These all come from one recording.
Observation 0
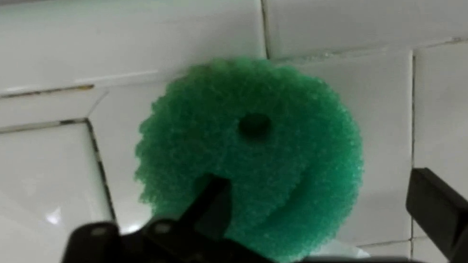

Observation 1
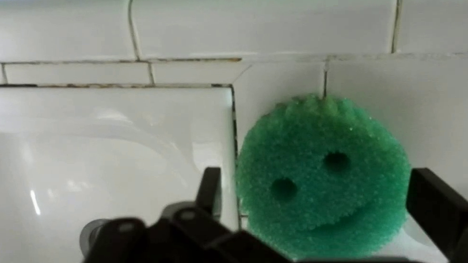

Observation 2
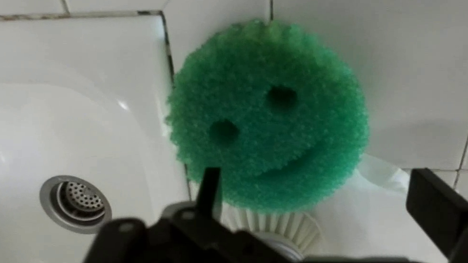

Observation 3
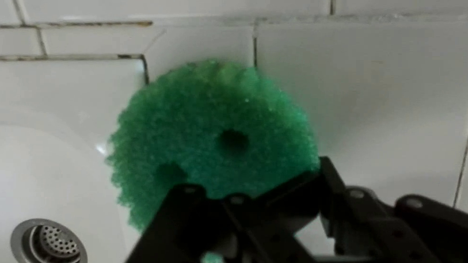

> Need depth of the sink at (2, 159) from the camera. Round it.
Approx. 46 cm.
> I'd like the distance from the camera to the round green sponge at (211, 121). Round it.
Approx. 16 cm.
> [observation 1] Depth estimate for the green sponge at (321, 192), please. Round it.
Approx. 19 cm.
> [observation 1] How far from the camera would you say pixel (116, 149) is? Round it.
Approx. 50 cm.
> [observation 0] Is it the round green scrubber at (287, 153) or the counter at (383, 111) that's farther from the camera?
The counter.
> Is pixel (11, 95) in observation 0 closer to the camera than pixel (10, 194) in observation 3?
Yep.
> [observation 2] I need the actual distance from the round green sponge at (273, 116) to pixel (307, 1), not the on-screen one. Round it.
Approx. 6 cm.
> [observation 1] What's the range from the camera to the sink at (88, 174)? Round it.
Approx. 52 cm.
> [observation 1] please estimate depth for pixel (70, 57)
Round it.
Approx. 24 cm.
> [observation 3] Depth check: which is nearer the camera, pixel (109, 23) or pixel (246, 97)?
Pixel (246, 97).
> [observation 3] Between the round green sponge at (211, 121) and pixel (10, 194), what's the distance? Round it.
Approx. 45 cm.
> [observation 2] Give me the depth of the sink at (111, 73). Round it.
Approx. 21 cm.
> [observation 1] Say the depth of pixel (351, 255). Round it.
Approx. 19 cm.
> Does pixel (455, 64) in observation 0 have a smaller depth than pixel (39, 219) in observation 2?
Yep.
